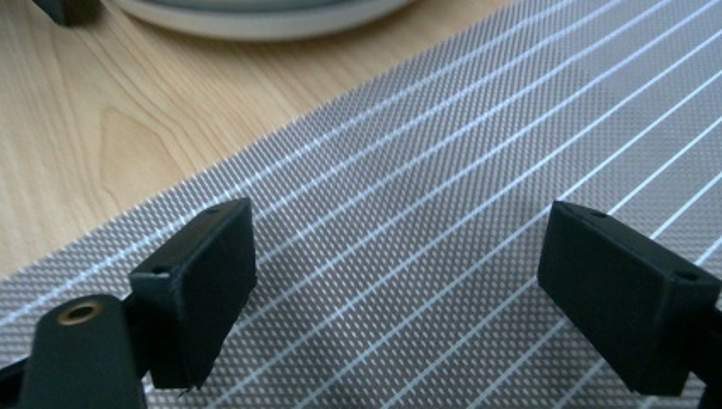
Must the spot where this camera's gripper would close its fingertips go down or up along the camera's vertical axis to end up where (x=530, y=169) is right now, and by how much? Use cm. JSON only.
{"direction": "up", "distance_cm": 1.8}

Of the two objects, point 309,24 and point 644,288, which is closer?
point 644,288

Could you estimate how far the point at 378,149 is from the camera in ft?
0.414

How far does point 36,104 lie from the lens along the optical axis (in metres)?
0.134

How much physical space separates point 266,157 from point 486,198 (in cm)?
7.3

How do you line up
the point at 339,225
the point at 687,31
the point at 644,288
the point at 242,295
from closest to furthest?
the point at 644,288
the point at 242,295
the point at 339,225
the point at 687,31

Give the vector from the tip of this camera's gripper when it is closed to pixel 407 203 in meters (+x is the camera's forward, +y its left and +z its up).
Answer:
(0.004, -0.006, 0.007)

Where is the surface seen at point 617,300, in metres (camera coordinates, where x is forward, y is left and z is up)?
(0.068, -0.048, -0.018)

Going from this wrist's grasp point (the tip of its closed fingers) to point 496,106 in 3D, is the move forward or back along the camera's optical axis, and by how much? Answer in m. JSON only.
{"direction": "forward", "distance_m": 0.023}

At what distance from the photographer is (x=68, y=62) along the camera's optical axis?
0.470ft

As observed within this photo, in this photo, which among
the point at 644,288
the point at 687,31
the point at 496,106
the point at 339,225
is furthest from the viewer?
the point at 687,31

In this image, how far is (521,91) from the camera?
0.456ft

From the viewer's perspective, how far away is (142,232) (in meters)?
0.111

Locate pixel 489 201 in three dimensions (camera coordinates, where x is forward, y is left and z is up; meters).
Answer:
(0.117, -0.041, 0.001)

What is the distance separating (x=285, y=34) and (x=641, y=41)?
14.5cm

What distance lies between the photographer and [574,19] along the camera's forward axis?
0.158 metres

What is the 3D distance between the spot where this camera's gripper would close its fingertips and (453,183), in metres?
0.026

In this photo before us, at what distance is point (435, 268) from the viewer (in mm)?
107

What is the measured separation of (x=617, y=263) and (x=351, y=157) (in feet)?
0.263

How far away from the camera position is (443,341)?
98 millimetres

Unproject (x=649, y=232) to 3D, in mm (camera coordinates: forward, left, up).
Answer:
(113, -89, -9)

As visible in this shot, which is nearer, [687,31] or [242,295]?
[242,295]

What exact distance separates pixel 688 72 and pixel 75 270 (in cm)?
22.6

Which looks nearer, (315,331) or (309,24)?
(315,331)

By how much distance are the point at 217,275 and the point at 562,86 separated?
0.139 meters

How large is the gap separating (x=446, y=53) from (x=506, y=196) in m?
0.066

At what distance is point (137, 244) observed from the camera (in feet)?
0.359
